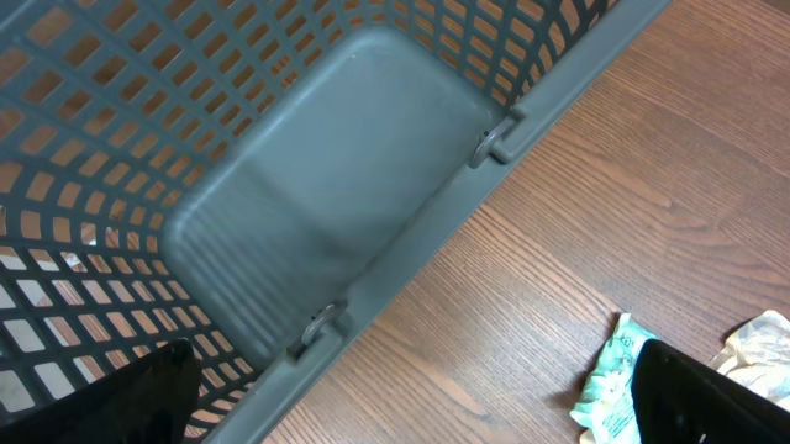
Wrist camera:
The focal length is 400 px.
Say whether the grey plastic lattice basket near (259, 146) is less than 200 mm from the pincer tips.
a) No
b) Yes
a)
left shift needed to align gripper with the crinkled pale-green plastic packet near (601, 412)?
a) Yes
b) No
b)
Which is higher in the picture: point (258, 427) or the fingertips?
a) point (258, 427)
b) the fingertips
b)
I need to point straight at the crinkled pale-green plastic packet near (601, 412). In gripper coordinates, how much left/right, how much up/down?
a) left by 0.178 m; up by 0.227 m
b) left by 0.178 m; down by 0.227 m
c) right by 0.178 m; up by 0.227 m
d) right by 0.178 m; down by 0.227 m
d)
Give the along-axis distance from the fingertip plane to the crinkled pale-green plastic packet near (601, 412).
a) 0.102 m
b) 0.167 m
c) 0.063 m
b)
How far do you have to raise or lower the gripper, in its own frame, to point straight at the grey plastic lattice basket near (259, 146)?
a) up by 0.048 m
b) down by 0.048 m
b)
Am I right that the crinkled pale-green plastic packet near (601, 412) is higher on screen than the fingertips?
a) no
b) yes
a)
